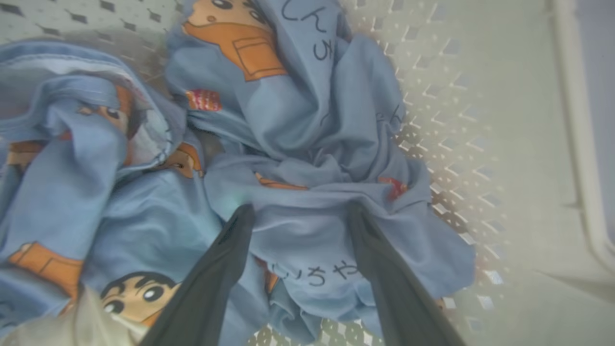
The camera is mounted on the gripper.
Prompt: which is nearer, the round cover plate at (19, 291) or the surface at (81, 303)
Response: I don't see any round cover plate in this image.

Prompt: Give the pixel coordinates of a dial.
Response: I'd need a view that shows the dial, and this one doesn't.

